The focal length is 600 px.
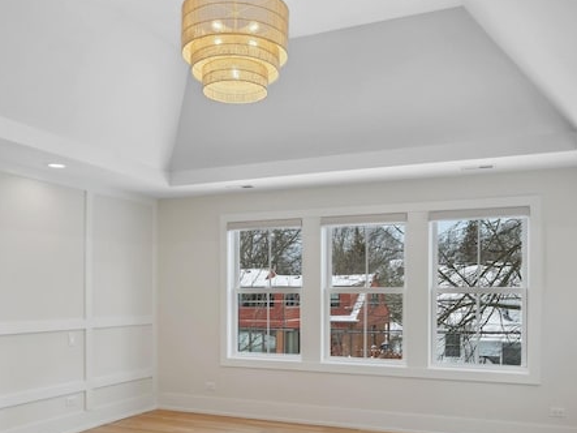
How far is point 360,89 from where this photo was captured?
5078 millimetres

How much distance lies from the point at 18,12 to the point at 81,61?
668 millimetres

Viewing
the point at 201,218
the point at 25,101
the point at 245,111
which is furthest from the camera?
the point at 201,218

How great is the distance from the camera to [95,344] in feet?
19.5

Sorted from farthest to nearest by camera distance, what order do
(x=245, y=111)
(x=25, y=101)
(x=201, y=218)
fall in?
(x=201, y=218) → (x=245, y=111) → (x=25, y=101)

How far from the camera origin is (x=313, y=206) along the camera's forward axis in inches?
245

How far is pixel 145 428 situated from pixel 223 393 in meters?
1.00

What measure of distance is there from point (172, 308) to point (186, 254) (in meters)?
0.64

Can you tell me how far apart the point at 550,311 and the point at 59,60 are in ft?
14.6

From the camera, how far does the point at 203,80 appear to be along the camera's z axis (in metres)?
3.35

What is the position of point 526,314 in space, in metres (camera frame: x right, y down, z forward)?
(2.12, 0.87, 5.29)

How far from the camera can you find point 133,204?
21.8 feet

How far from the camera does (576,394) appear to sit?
16.5 ft

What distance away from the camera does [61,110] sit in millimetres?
4671

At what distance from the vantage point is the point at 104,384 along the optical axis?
600 cm

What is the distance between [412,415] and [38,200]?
13.0 feet

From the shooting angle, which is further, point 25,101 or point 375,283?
point 375,283

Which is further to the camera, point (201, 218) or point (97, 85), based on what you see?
point (201, 218)

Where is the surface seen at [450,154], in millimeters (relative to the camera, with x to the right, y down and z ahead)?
(1346, -514, 5012)

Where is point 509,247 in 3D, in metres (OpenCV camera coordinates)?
(2.04, 0.28, 5.50)

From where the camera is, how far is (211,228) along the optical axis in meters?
6.70

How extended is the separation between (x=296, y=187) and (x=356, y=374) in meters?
1.99

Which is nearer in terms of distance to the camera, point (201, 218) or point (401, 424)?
point (401, 424)
